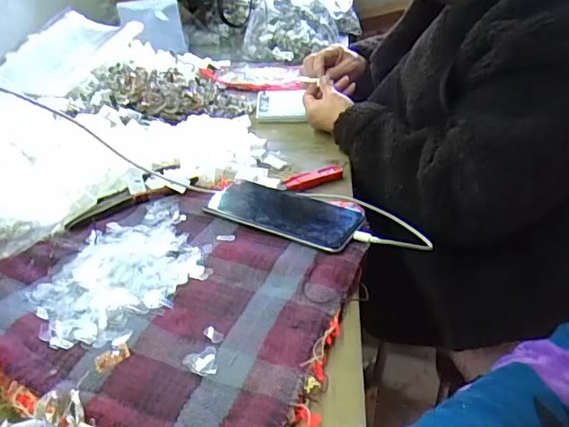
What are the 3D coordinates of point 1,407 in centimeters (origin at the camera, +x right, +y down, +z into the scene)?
(-18.7, 12.8, 33.5)

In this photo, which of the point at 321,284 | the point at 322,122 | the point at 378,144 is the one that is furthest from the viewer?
the point at 322,122

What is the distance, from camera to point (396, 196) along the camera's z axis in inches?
25.18

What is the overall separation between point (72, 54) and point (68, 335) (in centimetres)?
85.1

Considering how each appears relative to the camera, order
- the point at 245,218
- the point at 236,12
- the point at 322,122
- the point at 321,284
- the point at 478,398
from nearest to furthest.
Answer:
the point at 478,398
the point at 321,284
the point at 245,218
the point at 322,122
the point at 236,12

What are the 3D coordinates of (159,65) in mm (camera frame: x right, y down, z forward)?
(-280, -332, 1133)

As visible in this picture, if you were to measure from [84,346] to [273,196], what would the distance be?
0.836 feet

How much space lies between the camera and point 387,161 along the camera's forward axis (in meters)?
0.654

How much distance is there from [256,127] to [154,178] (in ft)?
0.912

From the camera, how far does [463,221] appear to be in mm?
617

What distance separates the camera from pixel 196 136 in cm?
70.6

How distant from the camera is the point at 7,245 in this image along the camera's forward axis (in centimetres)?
46.3

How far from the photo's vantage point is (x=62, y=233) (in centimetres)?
51.4

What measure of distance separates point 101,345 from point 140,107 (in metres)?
0.533

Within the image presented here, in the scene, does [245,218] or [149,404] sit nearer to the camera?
[149,404]

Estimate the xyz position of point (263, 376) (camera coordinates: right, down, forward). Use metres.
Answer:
(-0.014, 0.112, 0.348)

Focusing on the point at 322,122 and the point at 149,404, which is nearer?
the point at 149,404

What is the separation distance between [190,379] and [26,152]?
1.156ft

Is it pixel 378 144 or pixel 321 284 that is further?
pixel 378 144

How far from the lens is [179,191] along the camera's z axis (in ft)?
1.885

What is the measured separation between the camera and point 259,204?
0.541 meters

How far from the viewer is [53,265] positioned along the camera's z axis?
0.450m

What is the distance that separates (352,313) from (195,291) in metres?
0.134
